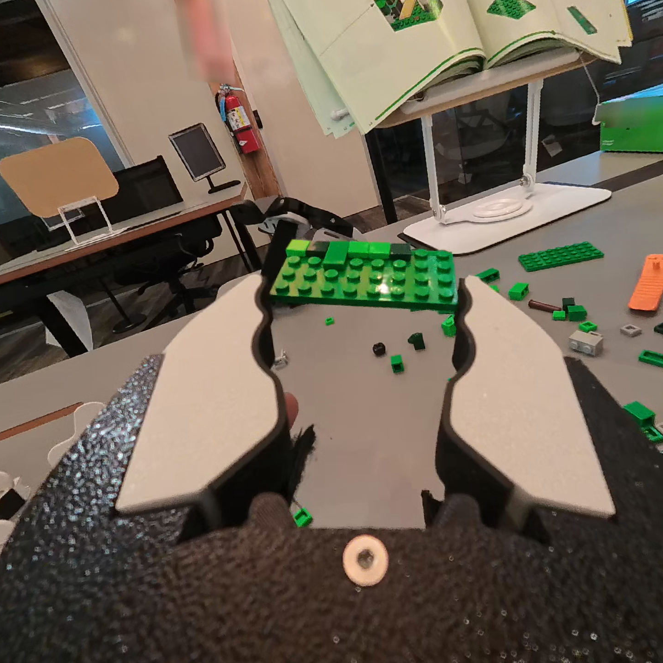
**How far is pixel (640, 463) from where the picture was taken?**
Roughly 64 millimeters from the viewpoint.

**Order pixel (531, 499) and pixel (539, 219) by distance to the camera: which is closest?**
Pixel (531, 499) is the nearer one.

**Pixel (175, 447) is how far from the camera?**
Close to 73 millimeters.

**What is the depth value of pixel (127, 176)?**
2370 millimeters, roughly.

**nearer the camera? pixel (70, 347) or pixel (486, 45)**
Pixel (486, 45) is closer.

